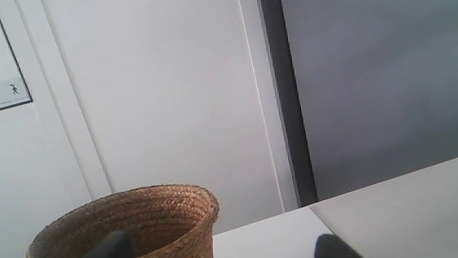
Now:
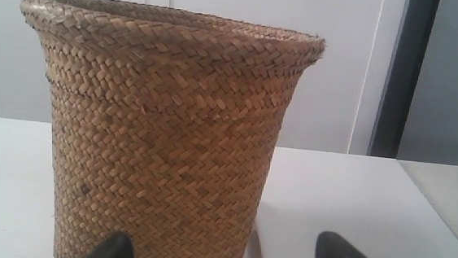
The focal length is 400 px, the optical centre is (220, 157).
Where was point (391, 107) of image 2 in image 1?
[294, 152]
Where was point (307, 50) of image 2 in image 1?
[208, 223]
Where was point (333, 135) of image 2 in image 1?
[262, 187]
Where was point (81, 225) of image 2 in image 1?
out of view
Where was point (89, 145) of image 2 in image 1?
out of view
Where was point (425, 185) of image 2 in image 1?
[331, 222]
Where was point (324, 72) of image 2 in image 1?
[234, 144]
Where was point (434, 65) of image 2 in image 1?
[310, 112]
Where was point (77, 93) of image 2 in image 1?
out of view
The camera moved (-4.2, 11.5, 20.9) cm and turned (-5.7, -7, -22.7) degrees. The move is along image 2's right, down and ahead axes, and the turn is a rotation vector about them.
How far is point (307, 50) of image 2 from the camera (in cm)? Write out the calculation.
Same point in image 1: (208, 223)
Lens distortion: small
Corrected for the turn = (208, 223) rotated by (5.7, 7, 22.7) degrees = (239, 184)
Shift in y = 184 - 50 = 134 px
Pixels from centre = 184 - 157 = 27 px
Depth = (focal length * move down - pixels from centre * move ahead) / shift = (400 * 11.5 - 27 * 20.9) / 134 = (4600 - 564.3) / 134 = 4035.7 / 134 = 30.1 cm
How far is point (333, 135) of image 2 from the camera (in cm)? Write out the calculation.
Same point in image 1: (262, 187)
Lens distortion: small
Corrected for the turn = (262, 187) rotated by (5.7, 7, 22.7) degrees = (303, 172)
Shift in y = 172 - 135 = 37 px
Pixels from centre = 172 - 157 = 15 px
Depth = (focal length * move down - pixels from centre * move ahead) / shift = (400 * 11.5 - 15 * 20.9) / 37 = (4600 - 313.5) / 37 = 4286.5 / 37 = 115.9 cm
